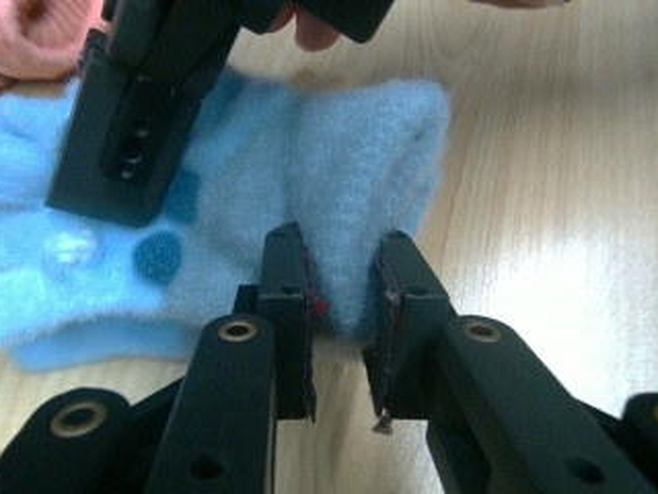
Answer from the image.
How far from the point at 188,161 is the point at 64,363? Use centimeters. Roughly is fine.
7 centimeters.
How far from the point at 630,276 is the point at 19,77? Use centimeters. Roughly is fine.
24 centimeters.
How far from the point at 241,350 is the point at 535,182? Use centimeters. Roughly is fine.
13 centimeters.
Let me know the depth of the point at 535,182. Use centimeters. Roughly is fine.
15 centimeters.
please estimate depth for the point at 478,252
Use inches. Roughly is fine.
6 inches.
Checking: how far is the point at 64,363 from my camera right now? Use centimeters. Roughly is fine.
12 centimeters.
